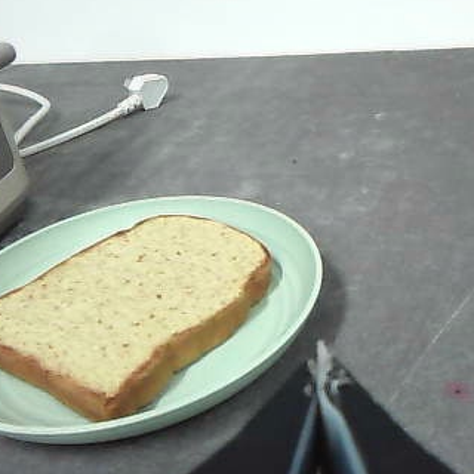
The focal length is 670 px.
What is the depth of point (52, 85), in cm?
76.3
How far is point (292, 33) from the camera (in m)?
0.78
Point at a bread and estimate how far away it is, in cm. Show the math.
Pixel: (99, 331)
Edges: (22, 379), (261, 245)
Span in pixels = sqrt((261 - 22)^2 + (379 - 245)^2) = 274 px
Physical span ≈ 13.8 cm
Distance = focal length * physical span / span in pixels = 670 * 13.8 / 274 = 33.7 cm
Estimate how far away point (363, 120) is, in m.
0.59
